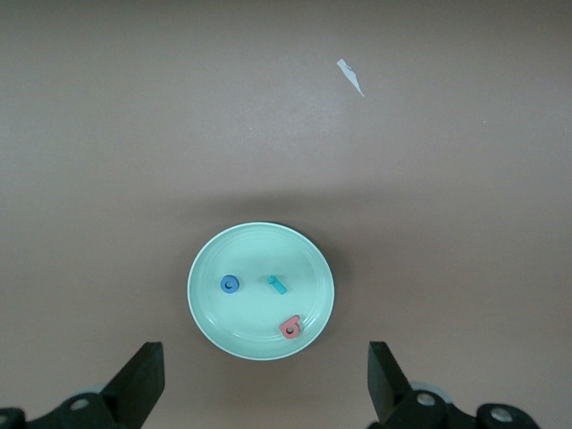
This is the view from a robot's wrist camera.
### Give me the range from the camera to the point at (73, 223). (in centimetres)
Approximately 47.9 centimeters.

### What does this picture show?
A round plate holding three small objects sits on a plain greyish-beige surface, with two dark gripper parts at the bottom of the view.

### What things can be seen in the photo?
A mint-green plate, a small blue ring-shaped piece, a small teal stick-like piece, a small pink piece with a hole, a thin pale scrap or mark, and two black gripper fingers.

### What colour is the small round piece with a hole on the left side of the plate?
It is blue.

### If I drew a straight line from the green plate at (258, 332) to the point at (190, 207), how long would it be? (in centimetres)
Around 20.1 centimeters, point to point.

### camera to the green plate at (258, 332) distance pls
(in centimetres)
Maybe 49.7 centimeters.

